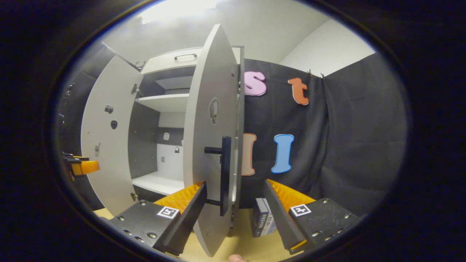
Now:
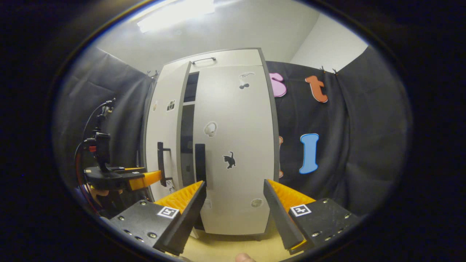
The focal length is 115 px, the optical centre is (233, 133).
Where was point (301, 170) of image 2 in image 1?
[273, 169]
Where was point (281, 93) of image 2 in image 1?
[260, 92]
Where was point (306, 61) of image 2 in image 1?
[294, 64]
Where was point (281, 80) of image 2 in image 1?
[262, 80]
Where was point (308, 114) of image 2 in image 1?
[285, 115]
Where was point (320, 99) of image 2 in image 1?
[300, 102]
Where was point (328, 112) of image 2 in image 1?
[307, 115]
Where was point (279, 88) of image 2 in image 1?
[259, 87]
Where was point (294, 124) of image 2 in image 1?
[269, 124]
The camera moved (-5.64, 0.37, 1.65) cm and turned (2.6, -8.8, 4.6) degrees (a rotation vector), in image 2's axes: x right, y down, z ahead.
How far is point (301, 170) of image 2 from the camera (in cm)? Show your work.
In image 1: (273, 169)
Lens distortion: too large to triangulate
Estimated depth ~ 69.3 cm
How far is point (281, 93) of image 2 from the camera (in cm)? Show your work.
In image 1: (260, 92)
Lens distortion: too large to triangulate
Estimated depth ~ 73.4 cm
